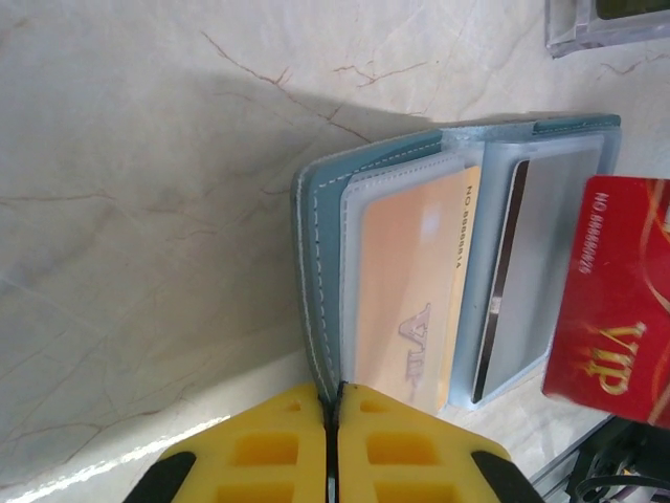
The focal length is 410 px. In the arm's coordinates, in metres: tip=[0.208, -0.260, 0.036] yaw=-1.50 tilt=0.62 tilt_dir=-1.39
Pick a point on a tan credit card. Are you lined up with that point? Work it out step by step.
Tan credit card: at (410, 230)
Where the gripper would land if lowered straight down: (285, 361)
Error right in the image ≈ 0.028 m
Error up in the image ≈ 0.035 m
Image right, in the arm's axes = (cos(yaw), sin(yaw)) = (cos(-1.50), sin(-1.50)) = (0.071, -0.997)
Image up, in the arm's axes = (-sin(yaw), cos(yaw)) = (0.997, 0.071)
Move = error right · image right + error up · image up = 0.028 · (0.071, -0.997) + 0.035 · (0.997, 0.071) = (0.037, -0.025) m
Goal = tip + move = (0.208, -0.260) + (0.037, -0.025) = (0.245, -0.285) m
Distance to move = √(0.037² + (-0.025)²) = 0.045 m
Lined up (within 0.02 m)? 0.045 ≥ 0.02, so no
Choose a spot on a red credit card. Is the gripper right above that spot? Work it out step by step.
Red credit card: at (610, 351)
Where the gripper would land if lowered straight down: (285, 361)
Error right in the image ≈ 0.101 m
Error up in the image ≈ -0.016 m, after correcting for the viewing angle (in raw pixels, the point is above the landing spot)
Image right, in the arm's axes = (cos(yaw), sin(yaw)) = (cos(-1.50), sin(-1.50)) = (0.071, -0.997)
Image up, in the arm's axes = (-sin(yaw), cos(yaw)) = (0.997, 0.071)
Move = error right · image right + error up · image up = 0.101 · (0.071, -0.997) + (-0.016) · (0.997, 0.071) = (-0.009, -0.102) m
Goal = tip + move = (0.208, -0.260) + (-0.009, -0.102) = (0.199, -0.362) m
Distance to move = √((-0.009)² + (-0.102)²) = 0.102 m
Lined up (within 0.02 m)? 0.102 ≥ 0.02, so no
